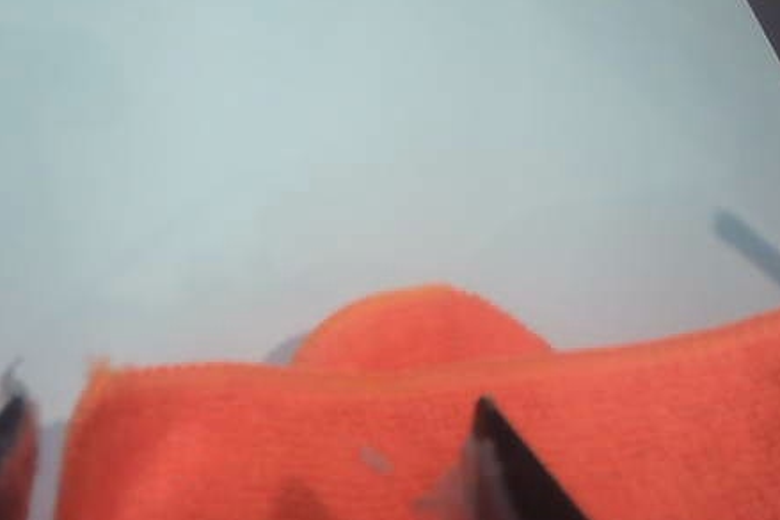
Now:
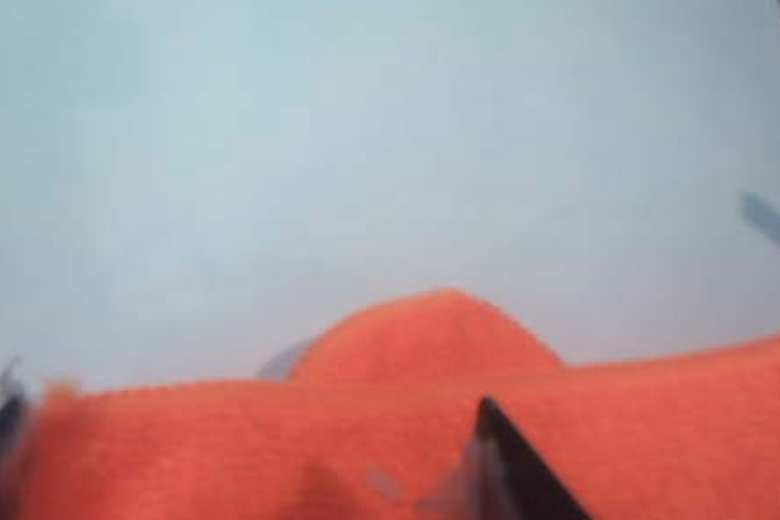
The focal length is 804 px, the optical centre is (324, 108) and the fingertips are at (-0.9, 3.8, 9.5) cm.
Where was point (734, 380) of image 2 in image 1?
[705, 361]
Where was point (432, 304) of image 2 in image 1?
[423, 297]
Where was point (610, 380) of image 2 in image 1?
[595, 364]
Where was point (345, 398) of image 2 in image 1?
[343, 382]
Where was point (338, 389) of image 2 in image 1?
[336, 375]
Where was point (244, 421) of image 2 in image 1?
[252, 404]
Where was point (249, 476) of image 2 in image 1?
[255, 455]
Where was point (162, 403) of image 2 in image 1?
[179, 383]
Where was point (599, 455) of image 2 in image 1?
[579, 431]
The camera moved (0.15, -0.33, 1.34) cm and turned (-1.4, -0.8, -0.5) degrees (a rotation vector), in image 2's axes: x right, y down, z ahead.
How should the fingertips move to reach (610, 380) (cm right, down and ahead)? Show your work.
Same point in image 1: (595, 364)
Lens distortion: small
With the camera's turn undone = (595, 364) rotated by (1.4, 0.8, 0.5) degrees = (603, 346)
Parallax in y = 346 − 380 = -34 px
Pixels from centre = 346 − 108 = 238 px
Depth = (focal length × move down − pixels from centre × move ahead) / parallax = (804 × (-0.33) − 238 × 1.34) / (-34) = (-265.32 − 318.92) / (-34) = -584.24 / (-34) = 17.2 cm
Right of the camera = (x − centre x) × depth / focal length = (610 − 324) × 17.2 / 804 = 6.1 cm
Down from the camera = (y − centre y) × depth / focal length = (380 − 108) × 17.2 / 804 = 5.8 cm
From the fingertips = (right, down, depth) − fingertips = (6.1, 5.8, 17.2) − (-0.9, 3.8, 9.5) = (7.0, 2.0, 7.7) cm
Between the fingers? no
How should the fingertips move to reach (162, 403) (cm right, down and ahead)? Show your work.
Same point in image 1: (179, 383)
Lens distortion: small
With the camera's turn undone = (179, 383) rotated by (1.4, 0.8, 0.5) degrees = (189, 359)
Parallax in y = 359 − 403 = -44 px
Pixels from centre = 359 − 108 = 251 px
Depth = (focal length × move down − pixels from centre × move ahead) / parallax = (804 × (-0.33) − 251 × 1.34) / (-44) = (-265.32 − 336.34) / (-44) = -601.66 / (-44) = 13.7 cm
Right of the camera = (x − centre x) × depth / focal length = (162 − 324) × 13.7 / 804 = -2.8 cm
Down from the camera = (y − centre y) × depth / focal length = (403 − 108) × 13.7 / 804 = 5.0 cm
From the fingertips = (right, down, depth) − fingertips = (-2.8, 5.0, 13.7) − (-0.9, 3.8, 9.5) = (-1.9, 1.2, 4.2) cm
Between the fingers? no
